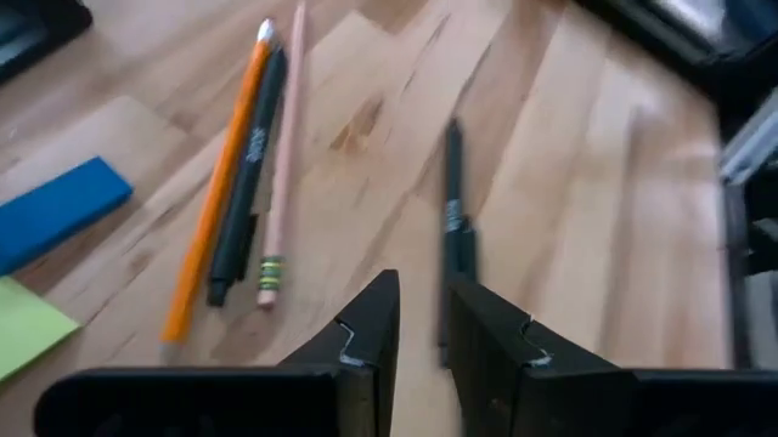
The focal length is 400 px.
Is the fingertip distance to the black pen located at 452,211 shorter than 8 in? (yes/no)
Yes

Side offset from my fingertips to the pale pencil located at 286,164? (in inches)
2.4 in left

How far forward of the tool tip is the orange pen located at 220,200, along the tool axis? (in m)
0.064 m

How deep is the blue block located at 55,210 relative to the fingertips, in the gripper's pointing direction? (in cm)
3.6 cm

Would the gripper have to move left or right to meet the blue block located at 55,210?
Left

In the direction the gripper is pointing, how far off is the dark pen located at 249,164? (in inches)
3.1 in

